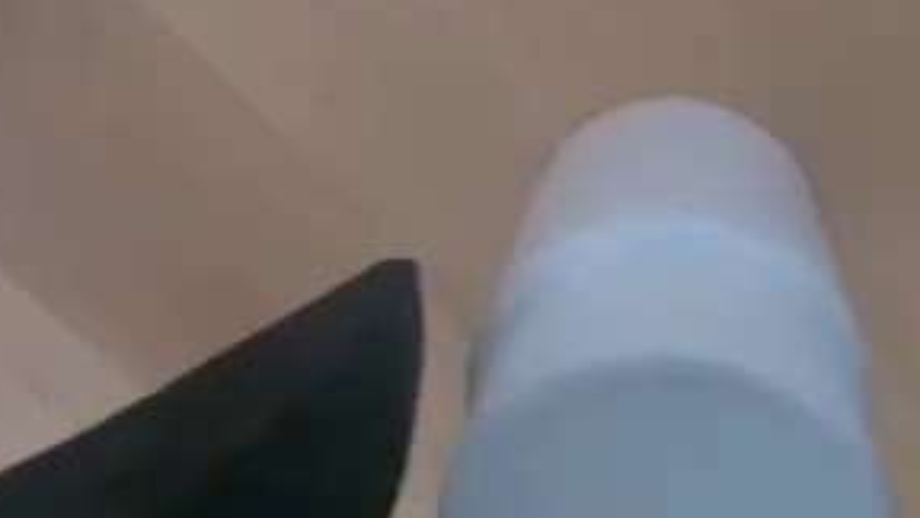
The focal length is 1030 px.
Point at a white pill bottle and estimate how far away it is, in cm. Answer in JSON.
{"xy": [666, 414], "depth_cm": 7.8}
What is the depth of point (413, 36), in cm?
14.4
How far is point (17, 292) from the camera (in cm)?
15.9
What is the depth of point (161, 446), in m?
0.065
